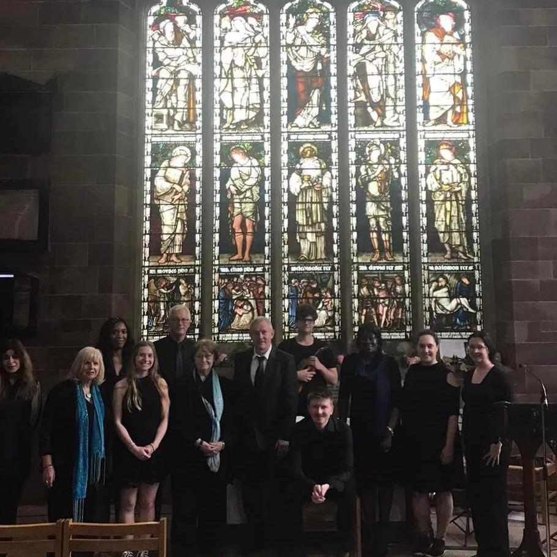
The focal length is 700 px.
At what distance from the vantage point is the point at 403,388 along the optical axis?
15.9ft

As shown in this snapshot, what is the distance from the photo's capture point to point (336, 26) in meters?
7.95

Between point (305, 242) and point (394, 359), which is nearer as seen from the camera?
point (394, 359)

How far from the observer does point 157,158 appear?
774 cm

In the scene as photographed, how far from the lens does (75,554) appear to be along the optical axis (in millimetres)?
4289

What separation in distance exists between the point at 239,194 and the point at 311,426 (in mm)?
3707

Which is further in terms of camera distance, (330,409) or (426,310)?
(426,310)

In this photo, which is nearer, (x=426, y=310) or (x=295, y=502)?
(x=295, y=502)

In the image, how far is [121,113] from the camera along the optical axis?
7.41 m

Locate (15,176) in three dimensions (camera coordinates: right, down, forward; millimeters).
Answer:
(-2688, -1042, 7152)

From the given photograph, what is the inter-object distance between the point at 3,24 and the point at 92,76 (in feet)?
3.55

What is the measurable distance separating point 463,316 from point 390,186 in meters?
1.62

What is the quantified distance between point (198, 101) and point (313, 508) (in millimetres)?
4652

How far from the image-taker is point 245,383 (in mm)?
4855

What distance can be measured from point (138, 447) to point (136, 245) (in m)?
3.39

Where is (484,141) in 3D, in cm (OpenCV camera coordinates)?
(226, -151, 767)

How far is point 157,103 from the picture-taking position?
25.7 ft

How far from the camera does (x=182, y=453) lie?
15.2 ft

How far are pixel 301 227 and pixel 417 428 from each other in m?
3.40

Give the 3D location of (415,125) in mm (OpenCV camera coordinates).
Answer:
(1527, -1697, 7773)

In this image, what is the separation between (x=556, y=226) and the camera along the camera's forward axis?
711 cm
